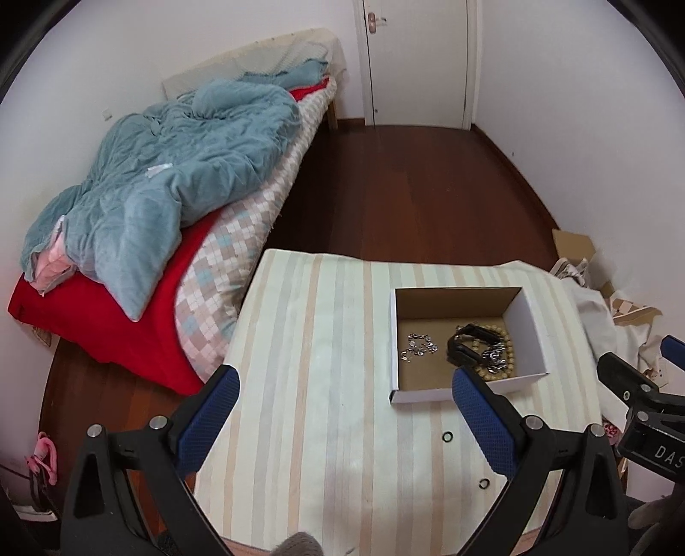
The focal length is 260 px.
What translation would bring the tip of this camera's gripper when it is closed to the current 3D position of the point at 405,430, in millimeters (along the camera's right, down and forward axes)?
(72, 130, 140)

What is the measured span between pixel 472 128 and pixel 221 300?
2.46 meters

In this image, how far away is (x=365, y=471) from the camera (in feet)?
0.81

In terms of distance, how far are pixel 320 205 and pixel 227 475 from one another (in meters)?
1.21

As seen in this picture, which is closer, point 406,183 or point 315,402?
point 315,402

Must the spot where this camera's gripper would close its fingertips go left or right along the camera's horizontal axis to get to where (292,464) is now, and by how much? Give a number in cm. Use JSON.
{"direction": "left", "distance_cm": 6.1}

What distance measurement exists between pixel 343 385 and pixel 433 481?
0.17 meters

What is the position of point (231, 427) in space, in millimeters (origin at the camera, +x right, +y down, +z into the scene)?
(-147, 179, 285)

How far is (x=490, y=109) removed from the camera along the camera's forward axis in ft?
4.62

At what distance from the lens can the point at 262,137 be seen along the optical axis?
0.59 metres

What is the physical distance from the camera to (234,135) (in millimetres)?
641

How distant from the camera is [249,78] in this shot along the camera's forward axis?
1.46 metres

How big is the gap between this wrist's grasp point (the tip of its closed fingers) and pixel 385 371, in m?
0.21

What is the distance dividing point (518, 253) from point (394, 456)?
108.9cm

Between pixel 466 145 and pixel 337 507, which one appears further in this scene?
pixel 466 145

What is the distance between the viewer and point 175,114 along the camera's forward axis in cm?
106.5

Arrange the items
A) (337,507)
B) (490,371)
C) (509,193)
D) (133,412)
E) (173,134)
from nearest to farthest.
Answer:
(337,507) < (490,371) < (133,412) < (173,134) < (509,193)

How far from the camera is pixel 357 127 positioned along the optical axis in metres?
1.94

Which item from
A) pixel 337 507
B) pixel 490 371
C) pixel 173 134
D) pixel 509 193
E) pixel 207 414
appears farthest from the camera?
pixel 509 193

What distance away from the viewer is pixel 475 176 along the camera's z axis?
1.36 meters

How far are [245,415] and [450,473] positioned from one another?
0.866 ft

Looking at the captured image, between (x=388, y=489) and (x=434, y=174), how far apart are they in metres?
1.54

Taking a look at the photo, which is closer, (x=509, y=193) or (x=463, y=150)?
(x=509, y=193)

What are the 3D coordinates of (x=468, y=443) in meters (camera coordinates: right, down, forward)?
(0.147, 0.183, 0.249)

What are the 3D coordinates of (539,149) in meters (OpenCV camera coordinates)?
(1.061, -0.768, 0.974)

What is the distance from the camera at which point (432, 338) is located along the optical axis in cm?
33.5

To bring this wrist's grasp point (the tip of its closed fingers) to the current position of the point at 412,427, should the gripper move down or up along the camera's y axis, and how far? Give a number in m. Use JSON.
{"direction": "down", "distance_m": 0.128}
